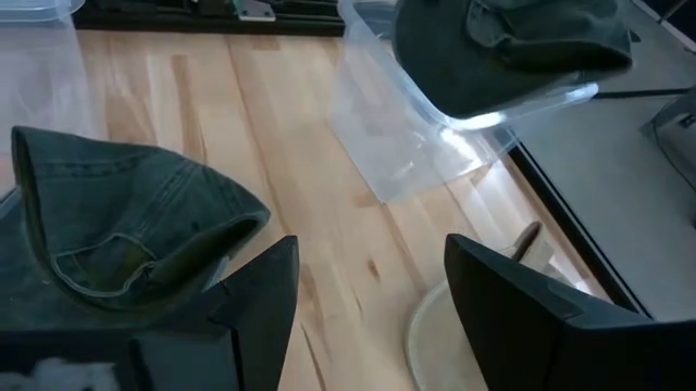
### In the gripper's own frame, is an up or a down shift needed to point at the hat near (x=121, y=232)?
Down

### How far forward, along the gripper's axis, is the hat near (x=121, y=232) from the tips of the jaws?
~14.9 centimeters

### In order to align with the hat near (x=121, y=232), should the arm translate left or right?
Left

